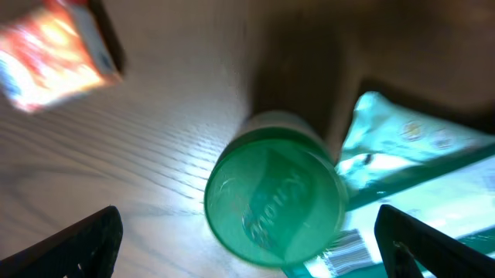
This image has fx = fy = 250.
After a 2 inches push forward along its pointing axis, is the end effector still shy of the green lid? Write 1 for yes and 0 for no.
0

Is the green lid on the gripper's right or left side?
The answer is right.

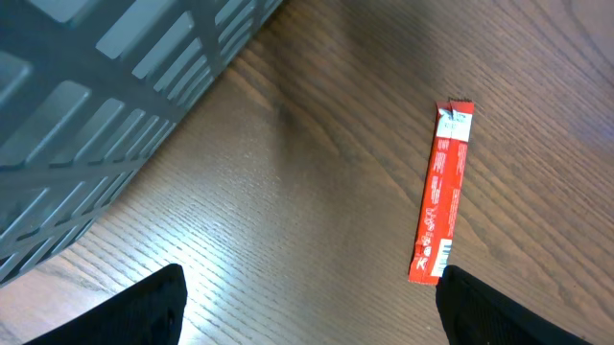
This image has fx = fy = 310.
After a 20 inches push forward along its pointing axis, is the end effector still shy of the thin red packet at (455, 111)? Write 1 for yes and 0 for no.
0

Is the thin red packet on the gripper's right or left side?
The answer is right.

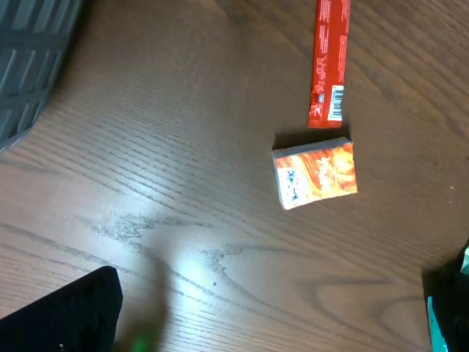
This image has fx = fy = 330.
After a 4 inches push forward along its pointing axis, is the end effector still shy of the slim red snack stick at (333, 7)? Write 1 for yes and 0 for no.
1

Is the small orange box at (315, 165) on the gripper's right or left side?
The answer is right.

